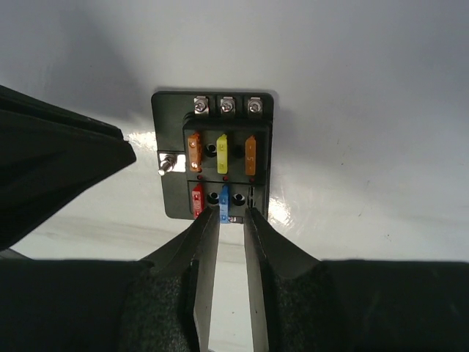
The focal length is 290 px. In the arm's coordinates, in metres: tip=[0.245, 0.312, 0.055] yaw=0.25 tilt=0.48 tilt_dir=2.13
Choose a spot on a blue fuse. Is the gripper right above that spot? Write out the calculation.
Blue fuse: pixel (223, 199)
Going straight down, the gripper lands at: (231, 197)
Gap right in the image ≈ -0.003 m
Gap up in the image ≈ 0.001 m
Image right, in the arm's axes = (cos(yaw), sin(yaw)) = (cos(0.25), sin(0.25)) = (0.969, 0.247)
Image up, in the arm's axes = (-sin(yaw), cos(yaw)) = (-0.247, 0.969)
Move = gap right · image right + gap up · image up = -0.003 · (0.969, 0.247) + 0.001 · (-0.247, 0.969) = (-0.003, 0.000) m
Target = tip + move = (0.245, 0.312) + (-0.003, 0.000) = (0.242, 0.312) m
Distance to move = √((-0.003)² + 0.000²) = 0.003 m
Lined up (within 0.02 m)? 0.003 < 0.02, so yes
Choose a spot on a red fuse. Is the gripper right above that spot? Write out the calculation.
Red fuse: pixel (198, 192)
Going straight down, the gripper lands at: (231, 197)
Gap right in the image ≈ -0.019 m
Gap up in the image ≈ 0.002 m
Image right, in the arm's axes = (cos(yaw), sin(yaw)) = (cos(0.25), sin(0.25)) = (0.969, 0.247)
Image up, in the arm's axes = (-sin(yaw), cos(yaw)) = (-0.247, 0.969)
Move = gap right · image right + gap up · image up = -0.019 · (0.969, 0.247) + 0.002 · (-0.247, 0.969) = (-0.019, -0.003) m
Target = tip + move = (0.245, 0.312) + (-0.019, -0.003) = (0.226, 0.309) m
Distance to move = √((-0.019)² + (-0.003)²) = 0.019 m
Lined up (within 0.02 m)? 0.019 < 0.02, so yes
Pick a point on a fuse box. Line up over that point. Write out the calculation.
Fuse box: pixel (214, 136)
Going straight down, the gripper lands at: (231, 197)
Gap right in the image ≈ -0.009 m
Gap up in the image ≈ 0.035 m
Image right, in the arm's axes = (cos(yaw), sin(yaw)) = (cos(0.25), sin(0.25)) = (0.969, 0.247)
Image up, in the arm's axes = (-sin(yaw), cos(yaw)) = (-0.247, 0.969)
Move = gap right · image right + gap up · image up = -0.009 · (0.969, 0.247) + 0.035 · (-0.247, 0.969) = (-0.017, 0.032) m
Target = tip + move = (0.245, 0.312) + (-0.017, 0.032) = (0.228, 0.344) m
Distance to move = √((-0.017)² + 0.032²) = 0.036 m
Lined up before the move (within 0.02 m)? 0.036 ≥ 0.02, so no
